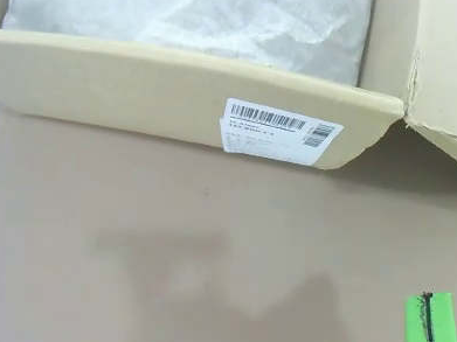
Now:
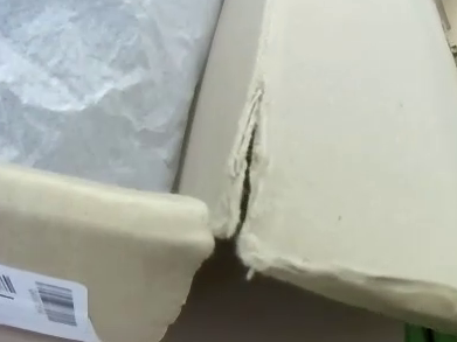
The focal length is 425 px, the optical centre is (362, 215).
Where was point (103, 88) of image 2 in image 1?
[329, 28]
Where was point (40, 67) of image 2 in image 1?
[298, 19]
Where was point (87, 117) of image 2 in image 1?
[323, 44]
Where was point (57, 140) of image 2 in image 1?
[310, 57]
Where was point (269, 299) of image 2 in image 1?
[403, 149]
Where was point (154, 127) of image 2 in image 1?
[351, 45]
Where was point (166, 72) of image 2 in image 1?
[356, 13]
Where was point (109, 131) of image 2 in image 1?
[331, 50]
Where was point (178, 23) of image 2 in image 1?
out of view
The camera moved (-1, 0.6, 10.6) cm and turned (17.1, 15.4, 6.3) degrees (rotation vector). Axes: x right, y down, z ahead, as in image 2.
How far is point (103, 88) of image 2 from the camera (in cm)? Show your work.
Match in image 1: (329, 28)
Lens distortion: too large to triangulate
Estimated depth ≈ 9.2 cm
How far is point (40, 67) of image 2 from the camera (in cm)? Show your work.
Match in image 1: (298, 19)
Lens distortion: too large to triangulate
Estimated depth ≈ 7.3 cm
